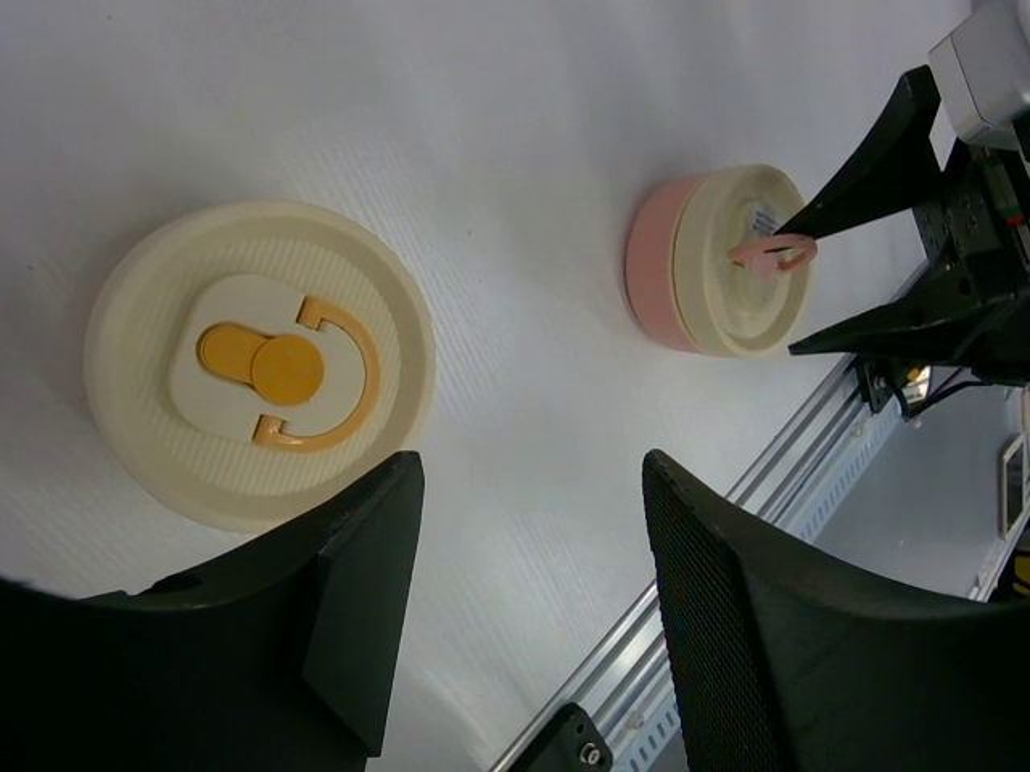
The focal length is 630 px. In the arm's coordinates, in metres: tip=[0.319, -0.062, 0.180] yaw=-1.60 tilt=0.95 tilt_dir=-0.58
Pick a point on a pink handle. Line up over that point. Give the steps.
Pink handle: pixel (757, 256)
Where the gripper would land: (361, 415)
Offset right in the image ≈ 0.242 m
Offset up in the image ≈ 0.071 m
Image right, in the arm's axes = (cos(yaw), sin(yaw)) = (cos(-1.60), sin(-1.60)) = (-0.029, -1.000)
Image up, in the arm's axes = (-sin(yaw), cos(yaw)) = (1.000, -0.029)
Move = offset right × image right + offset up × image up = 0.242 × (-0.029, -1.000) + 0.071 × (1.000, -0.029) = (0.064, -0.244) m
Goal = tip + move = (0.319, -0.062) + (0.064, -0.244) = (0.383, -0.306) m
Length of the move = √(0.064² + (-0.244)²) = 0.252 m
Lined up to begin with (within 0.02 m)? 0.252 ≥ 0.02, so no
